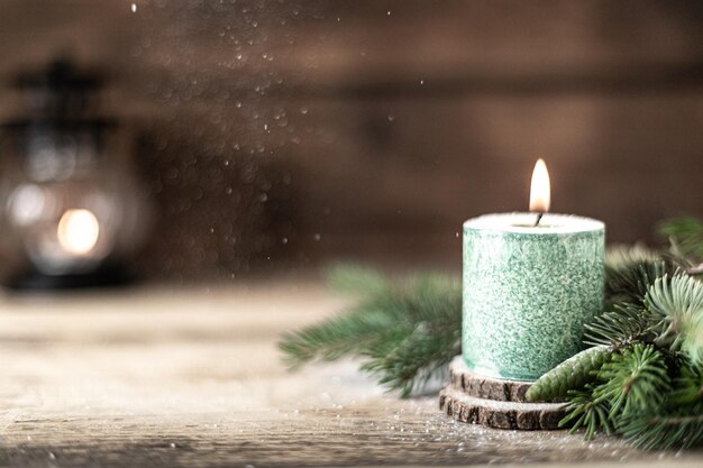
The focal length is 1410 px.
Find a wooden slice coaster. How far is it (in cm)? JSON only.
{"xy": [500, 411], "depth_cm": 68.9}
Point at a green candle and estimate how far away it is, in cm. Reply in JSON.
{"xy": [528, 290], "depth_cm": 69.3}
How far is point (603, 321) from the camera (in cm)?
69.1
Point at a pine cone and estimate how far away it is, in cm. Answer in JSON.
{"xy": [569, 374], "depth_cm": 67.2}
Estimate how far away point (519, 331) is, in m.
0.697
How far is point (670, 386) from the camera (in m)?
0.663
